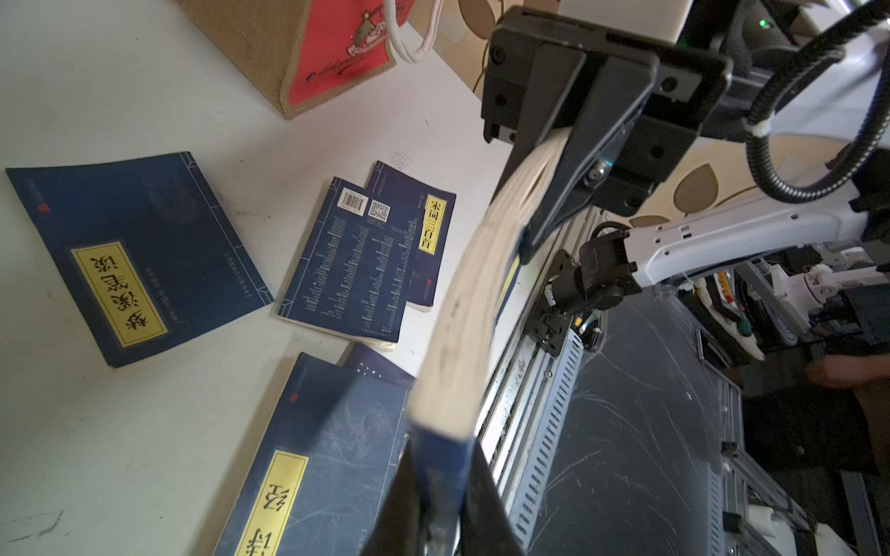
1. If you were moving the dark book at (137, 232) instead, would you move it left or right, as the camera sees it, to put it dead centre?
right
2. If you stood in front of the camera looking at it, would the dark book be on your right?
yes
